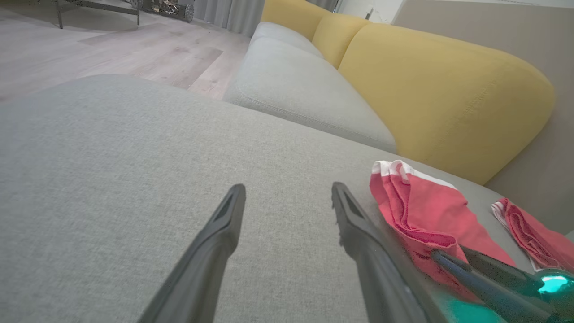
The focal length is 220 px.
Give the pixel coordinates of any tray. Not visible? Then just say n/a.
n/a
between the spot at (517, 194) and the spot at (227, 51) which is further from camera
The spot at (227, 51) is further.
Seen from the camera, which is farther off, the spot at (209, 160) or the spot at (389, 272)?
The spot at (209, 160) is the farther one.
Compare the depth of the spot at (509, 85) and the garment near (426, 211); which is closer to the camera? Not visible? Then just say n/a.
That would be the garment near (426, 211).
